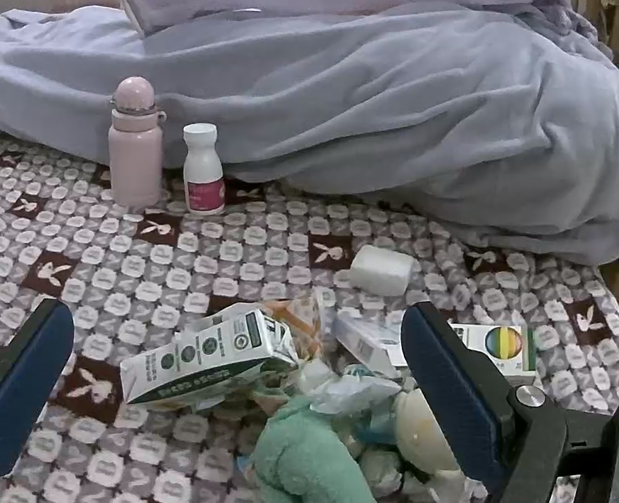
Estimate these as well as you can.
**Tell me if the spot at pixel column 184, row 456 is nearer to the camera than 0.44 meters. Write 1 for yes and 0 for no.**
1

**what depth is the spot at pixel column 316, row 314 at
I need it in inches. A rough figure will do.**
The spot at pixel column 316, row 314 sits about 14 inches away.

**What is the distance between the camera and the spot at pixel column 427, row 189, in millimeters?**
Approximately 481 millimeters.

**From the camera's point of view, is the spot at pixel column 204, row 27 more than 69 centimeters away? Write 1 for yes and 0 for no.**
0

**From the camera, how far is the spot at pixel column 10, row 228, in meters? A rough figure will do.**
Depth: 0.43 meters.

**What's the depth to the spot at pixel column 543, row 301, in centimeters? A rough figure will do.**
Close to 41 centimeters.

